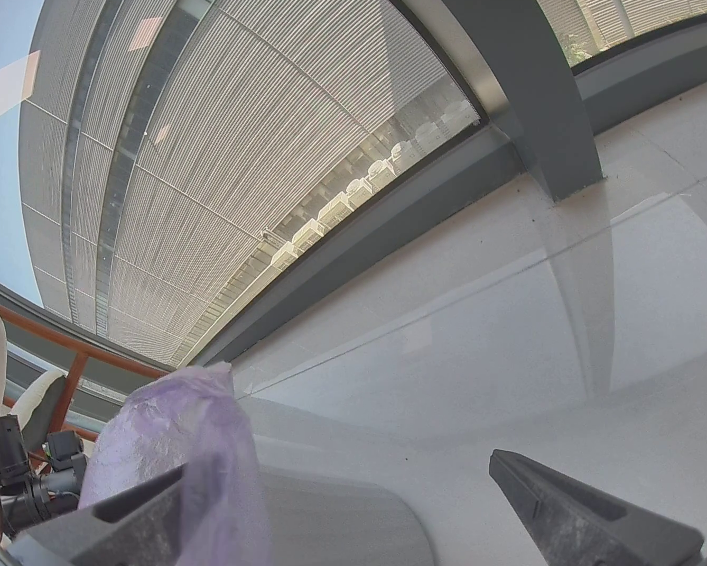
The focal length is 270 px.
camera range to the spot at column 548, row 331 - 20 cm.
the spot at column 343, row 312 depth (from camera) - 44 cm.
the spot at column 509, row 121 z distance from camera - 24 cm.
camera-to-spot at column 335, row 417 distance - 33 cm.
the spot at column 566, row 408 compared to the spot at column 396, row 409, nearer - The spot at column 566, row 408.
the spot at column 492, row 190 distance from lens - 33 cm.
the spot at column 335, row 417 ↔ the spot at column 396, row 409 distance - 10 cm.
